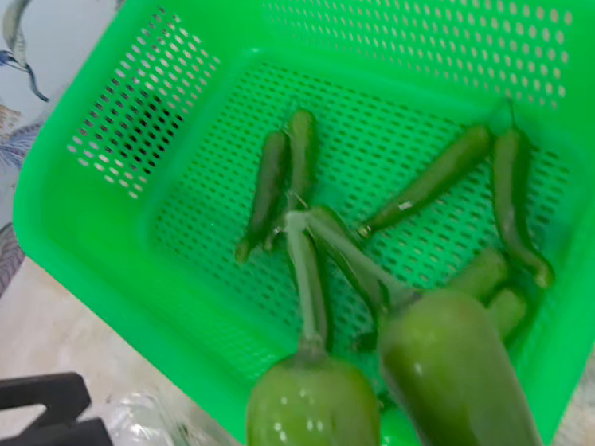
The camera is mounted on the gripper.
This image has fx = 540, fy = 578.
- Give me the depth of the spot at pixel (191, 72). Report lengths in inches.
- 17.7 in.
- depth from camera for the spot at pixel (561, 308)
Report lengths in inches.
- 8.3 in.
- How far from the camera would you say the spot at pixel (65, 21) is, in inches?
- 20.1 in.
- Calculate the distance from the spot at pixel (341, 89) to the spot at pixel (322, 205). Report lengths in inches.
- 3.7 in.
